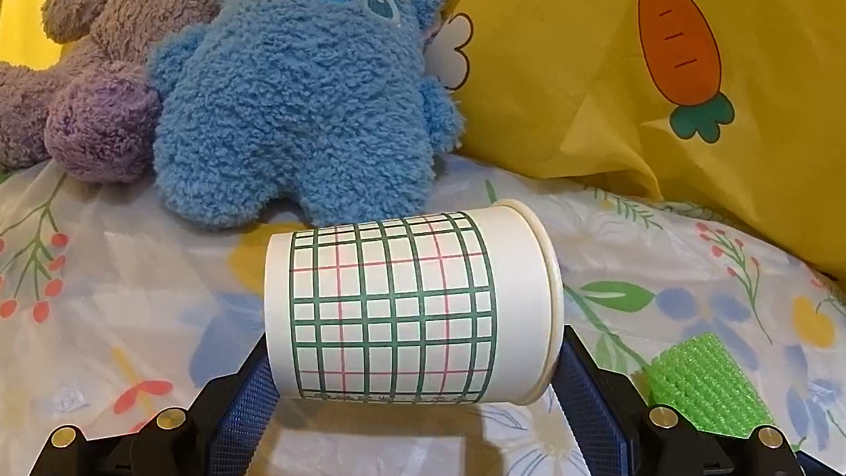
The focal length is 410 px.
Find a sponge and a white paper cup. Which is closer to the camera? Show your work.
Sponge: pixel (698, 379), depth ≈ 15.8 cm
White paper cup: pixel (442, 306), depth ≈ 10.1 cm
Depths: 10.1 < 15.8
Closer to the camera: white paper cup
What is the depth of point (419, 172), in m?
0.227
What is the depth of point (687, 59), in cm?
27.7
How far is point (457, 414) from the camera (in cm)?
16.2
